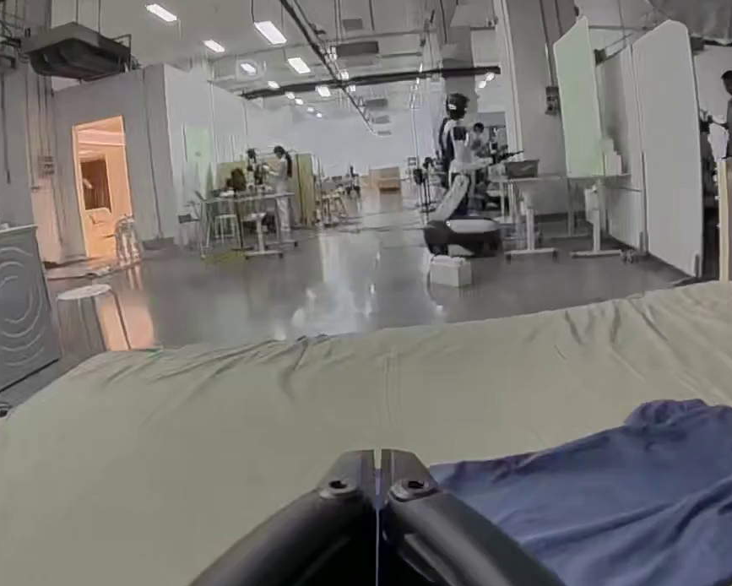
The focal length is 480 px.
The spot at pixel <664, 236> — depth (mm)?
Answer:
Somewhere near 3127 millimetres.
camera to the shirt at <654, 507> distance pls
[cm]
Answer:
The shirt at <654, 507> sits about 48.6 centimetres away.
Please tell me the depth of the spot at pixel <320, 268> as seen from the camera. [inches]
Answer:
I'd say 190.4 inches.
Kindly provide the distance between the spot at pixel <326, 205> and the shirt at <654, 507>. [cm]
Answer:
About 698.8 centimetres, straight-line.
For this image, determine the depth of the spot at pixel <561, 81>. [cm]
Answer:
About 436.6 centimetres from the camera.
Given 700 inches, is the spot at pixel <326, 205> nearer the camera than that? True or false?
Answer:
True.
